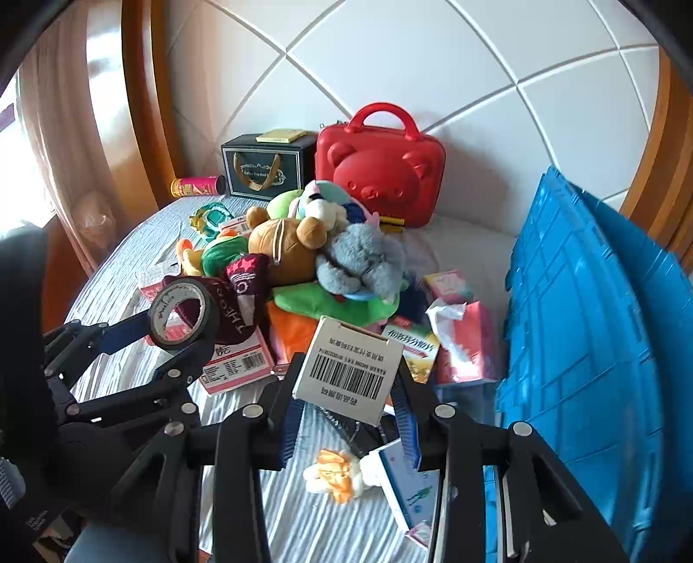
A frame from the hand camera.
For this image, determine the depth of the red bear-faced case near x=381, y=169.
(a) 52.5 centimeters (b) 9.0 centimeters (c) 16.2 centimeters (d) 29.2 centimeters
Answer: a
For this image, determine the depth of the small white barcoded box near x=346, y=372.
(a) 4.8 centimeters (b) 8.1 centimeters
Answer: b
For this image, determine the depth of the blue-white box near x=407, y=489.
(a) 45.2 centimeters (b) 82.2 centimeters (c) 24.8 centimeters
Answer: c
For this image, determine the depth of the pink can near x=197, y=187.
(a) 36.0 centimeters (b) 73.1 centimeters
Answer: b
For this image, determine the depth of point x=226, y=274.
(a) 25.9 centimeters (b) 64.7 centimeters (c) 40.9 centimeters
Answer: c
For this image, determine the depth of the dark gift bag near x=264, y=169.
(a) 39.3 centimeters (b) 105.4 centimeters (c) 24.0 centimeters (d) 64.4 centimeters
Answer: d
